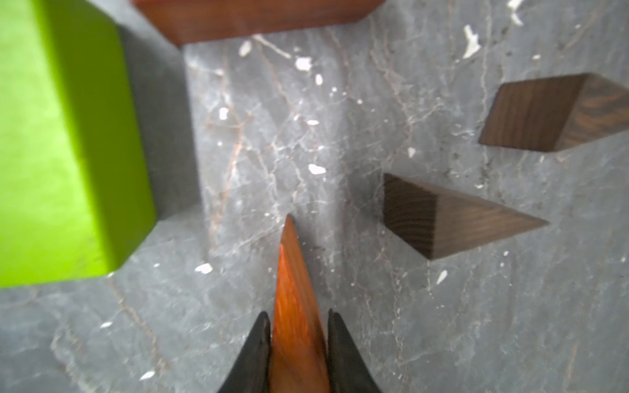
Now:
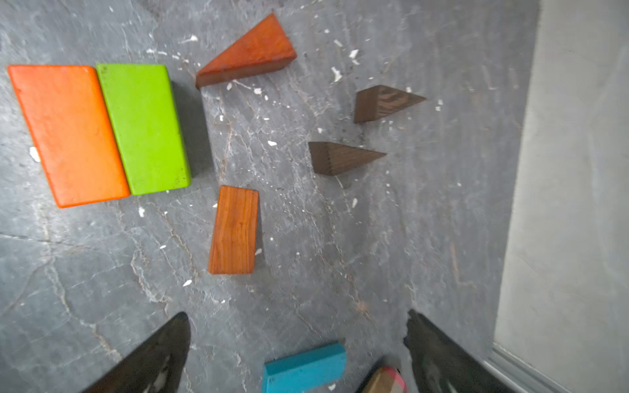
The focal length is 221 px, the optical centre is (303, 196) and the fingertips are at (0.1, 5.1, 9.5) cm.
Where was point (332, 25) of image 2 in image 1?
out of view
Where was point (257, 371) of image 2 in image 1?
out of view
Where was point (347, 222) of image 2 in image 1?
[422, 305]
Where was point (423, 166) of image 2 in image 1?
[574, 227]
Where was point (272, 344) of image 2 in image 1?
out of view
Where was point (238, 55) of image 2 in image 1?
out of view
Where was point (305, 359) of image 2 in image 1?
out of view
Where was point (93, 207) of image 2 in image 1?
out of view
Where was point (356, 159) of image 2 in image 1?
[487, 232]
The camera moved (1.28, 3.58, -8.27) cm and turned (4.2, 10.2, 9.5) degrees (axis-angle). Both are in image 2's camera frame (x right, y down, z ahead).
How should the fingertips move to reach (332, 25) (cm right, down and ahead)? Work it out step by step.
Same point in image 1: out of view, so can't triangulate
Depth by eye ≈ 17.7 cm
Right of the camera ≈ 2.4 cm
Down from the camera ≈ -12.8 cm
Offset = (right, down, depth) − fingertips = (2.4, -12.8, 17.7) − (0.1, 5.1, 9.5) = (2.3, -17.9, 8.2) cm
Would the fingertips close on that exact spot? no
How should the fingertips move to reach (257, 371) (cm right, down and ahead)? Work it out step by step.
Same point in image 1: out of view, so can't triangulate
Depth by eye ≈ 20.9 cm
Right of the camera ≈ -4.4 cm
Down from the camera ≈ 15.5 cm
Offset = (right, down, depth) − fingertips = (-4.4, 15.5, 20.9) − (0.1, 5.1, 9.5) = (-4.5, 10.4, 11.4) cm
Would the fingertips close on that exact spot? no
